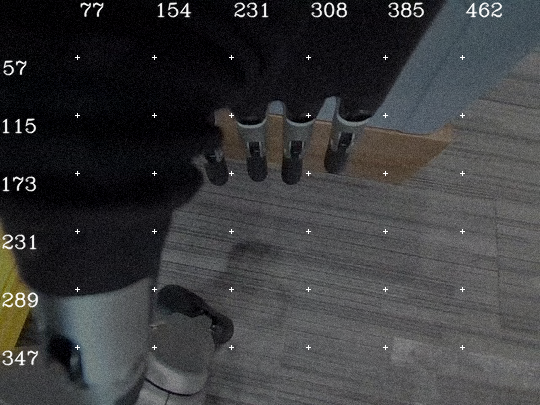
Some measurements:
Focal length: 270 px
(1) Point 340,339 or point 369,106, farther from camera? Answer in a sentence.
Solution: When point 340,339 and point 369,106 are compared by camera distance, the farther is point 340,339.
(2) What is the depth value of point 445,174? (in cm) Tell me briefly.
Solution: The camera depth at point 445,174 is 69.5 cm.
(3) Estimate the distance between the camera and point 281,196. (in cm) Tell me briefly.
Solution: The camera's distance to point 281,196 comes out to 68.5 cm.
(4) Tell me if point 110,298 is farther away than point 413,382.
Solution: No
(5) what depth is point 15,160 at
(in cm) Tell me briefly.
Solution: Judging by eye, point 15,160 is 4.7 cm from the camera.
